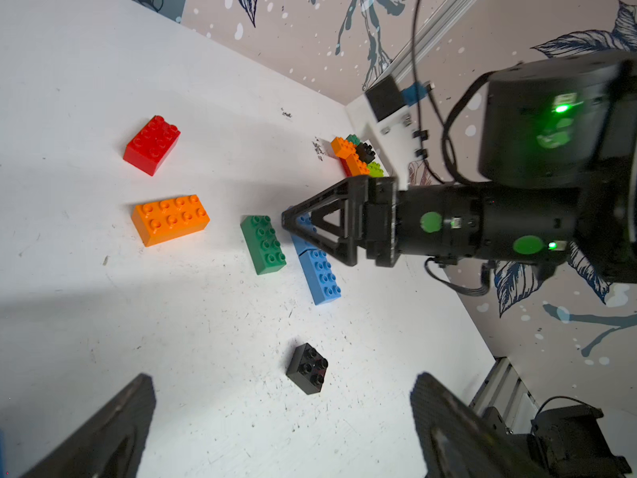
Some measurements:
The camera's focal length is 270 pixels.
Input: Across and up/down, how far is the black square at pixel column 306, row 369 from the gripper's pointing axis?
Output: right: 24 mm, then down: 139 mm
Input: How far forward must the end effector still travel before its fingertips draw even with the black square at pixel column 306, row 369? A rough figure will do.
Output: ~114 mm
